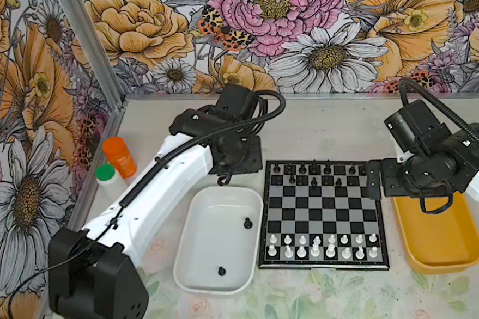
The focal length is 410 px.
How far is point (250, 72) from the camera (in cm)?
122.7
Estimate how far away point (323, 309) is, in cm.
84.7
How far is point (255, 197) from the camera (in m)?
0.95
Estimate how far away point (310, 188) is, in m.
1.02
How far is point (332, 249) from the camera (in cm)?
88.9
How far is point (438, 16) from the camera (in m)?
1.09
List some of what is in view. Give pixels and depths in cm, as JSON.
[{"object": "black white chess board", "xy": [314, 214], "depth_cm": 98.1}, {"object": "white bottle green cap", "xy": [109, 184], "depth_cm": 95.0}, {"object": "orange bottle", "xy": [117, 151], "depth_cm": 99.4}]
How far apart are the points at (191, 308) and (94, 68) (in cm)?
71.7
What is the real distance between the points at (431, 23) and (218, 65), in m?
0.60
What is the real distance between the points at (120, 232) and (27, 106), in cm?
58.4
